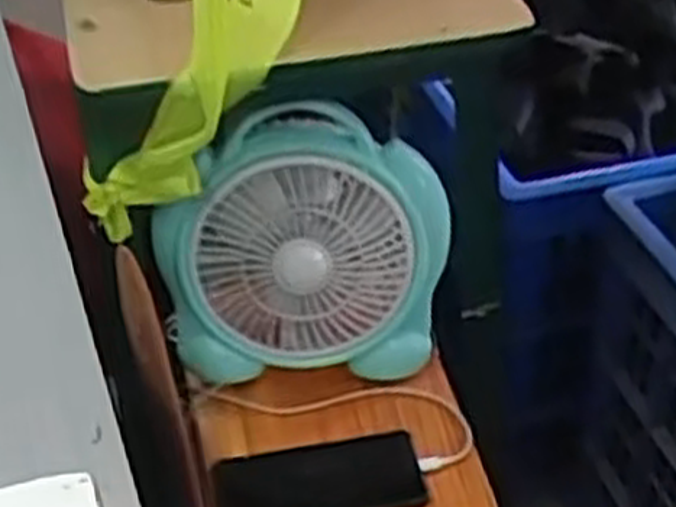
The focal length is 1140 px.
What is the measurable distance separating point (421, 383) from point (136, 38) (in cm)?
37.8

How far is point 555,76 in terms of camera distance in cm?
128.9

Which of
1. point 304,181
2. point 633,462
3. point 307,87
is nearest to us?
point 307,87

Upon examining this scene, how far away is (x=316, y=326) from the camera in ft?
3.138

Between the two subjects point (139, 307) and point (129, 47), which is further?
point (129, 47)

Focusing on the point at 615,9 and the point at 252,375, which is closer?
the point at 252,375

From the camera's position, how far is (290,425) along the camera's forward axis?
953mm

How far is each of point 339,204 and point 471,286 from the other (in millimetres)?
261

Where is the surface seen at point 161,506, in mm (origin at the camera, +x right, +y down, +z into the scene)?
(-164, 234, 1046)

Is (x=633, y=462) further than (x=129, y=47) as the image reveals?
Yes

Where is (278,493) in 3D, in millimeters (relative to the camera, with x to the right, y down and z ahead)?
(-52, 210, 990)

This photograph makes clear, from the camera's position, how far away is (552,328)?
1.245m

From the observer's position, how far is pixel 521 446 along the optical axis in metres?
1.377

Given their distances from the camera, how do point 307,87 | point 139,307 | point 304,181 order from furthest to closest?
point 304,181 → point 307,87 → point 139,307

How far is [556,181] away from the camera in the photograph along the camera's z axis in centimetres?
109.5

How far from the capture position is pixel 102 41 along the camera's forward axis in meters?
0.883

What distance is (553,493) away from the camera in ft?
4.692

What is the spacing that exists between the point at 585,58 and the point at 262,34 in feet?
1.962

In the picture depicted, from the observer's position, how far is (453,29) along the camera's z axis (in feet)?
2.725

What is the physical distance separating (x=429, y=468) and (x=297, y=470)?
127mm

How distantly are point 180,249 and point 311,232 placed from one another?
0.358 feet

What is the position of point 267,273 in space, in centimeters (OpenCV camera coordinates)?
(-5.8, 1.6, 92.7)

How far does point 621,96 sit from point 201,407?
2.196 feet
